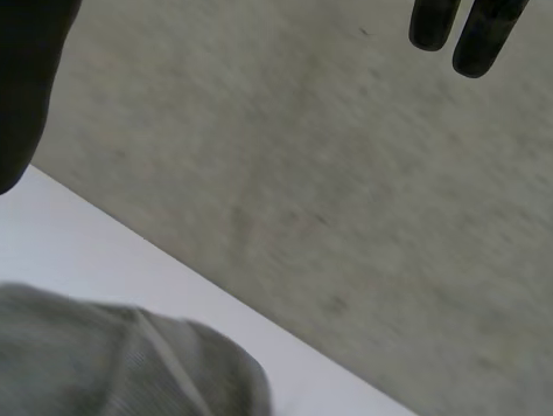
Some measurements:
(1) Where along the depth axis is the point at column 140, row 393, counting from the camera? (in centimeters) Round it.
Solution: 30 centimeters
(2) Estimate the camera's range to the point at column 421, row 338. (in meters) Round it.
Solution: 0.62 meters
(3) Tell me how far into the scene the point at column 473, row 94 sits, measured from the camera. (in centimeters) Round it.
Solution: 57 centimeters
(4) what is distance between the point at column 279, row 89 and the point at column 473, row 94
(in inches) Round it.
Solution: 10 inches
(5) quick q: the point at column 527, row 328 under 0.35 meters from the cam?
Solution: No
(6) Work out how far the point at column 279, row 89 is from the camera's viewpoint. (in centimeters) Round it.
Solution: 67 centimeters
